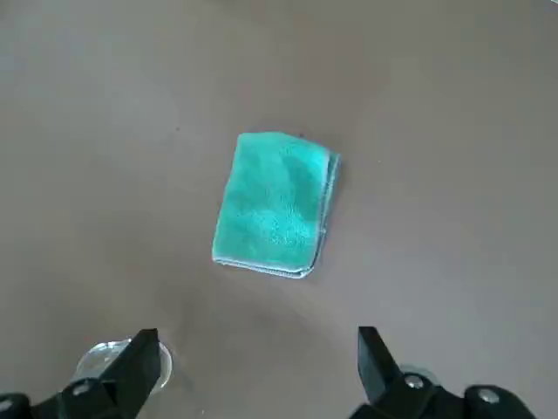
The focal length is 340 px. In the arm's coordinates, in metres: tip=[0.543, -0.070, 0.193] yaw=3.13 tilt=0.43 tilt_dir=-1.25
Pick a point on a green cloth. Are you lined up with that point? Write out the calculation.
Green cloth: pixel (270, 230)
Spot straight below the gripper: (301, 319)
Gap right in the image ≈ -0.030 m
Gap up in the image ≈ 0.089 m
Image right, in the arm's axes = (cos(yaw), sin(yaw)) = (cos(3.13), sin(3.13)) = (-1.000, 0.012)
Image up, in the arm's axes = (-sin(yaw), cos(yaw)) = (-0.012, -1.000)
Move = gap right × image right + gap up × image up = -0.030 × (-1.000, 0.012) + 0.089 × (-0.012, -1.000) = (0.029, -0.089) m
Goal = tip + move = (0.543, -0.070) + (0.029, -0.089) = (0.572, -0.159) m
Distance to move = √(0.029² + (-0.089)²) = 0.094 m
Lined up (within 0.02 m)? 0.094 ≥ 0.02, so no
